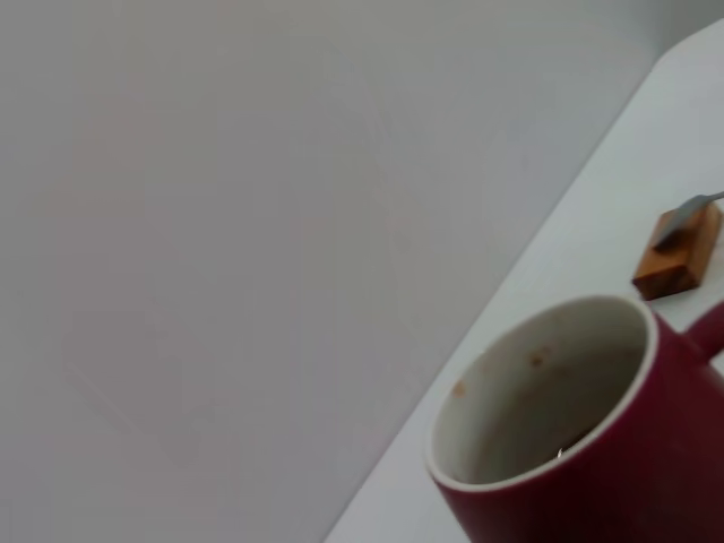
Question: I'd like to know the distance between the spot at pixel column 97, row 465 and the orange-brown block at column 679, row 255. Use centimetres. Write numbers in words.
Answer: Thirty-one centimetres

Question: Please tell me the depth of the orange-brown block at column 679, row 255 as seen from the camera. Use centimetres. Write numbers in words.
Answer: Thirty-five centimetres

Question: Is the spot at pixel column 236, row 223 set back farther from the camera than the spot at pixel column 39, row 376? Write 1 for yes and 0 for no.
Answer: 1

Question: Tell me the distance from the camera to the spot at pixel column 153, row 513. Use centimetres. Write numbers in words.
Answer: Thirty-seven centimetres

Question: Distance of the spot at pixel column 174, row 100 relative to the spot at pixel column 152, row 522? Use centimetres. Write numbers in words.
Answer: Twenty-three centimetres

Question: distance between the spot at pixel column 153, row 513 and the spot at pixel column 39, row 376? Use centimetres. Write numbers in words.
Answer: Nine centimetres

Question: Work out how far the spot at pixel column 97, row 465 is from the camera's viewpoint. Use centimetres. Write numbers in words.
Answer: Thirty-five centimetres

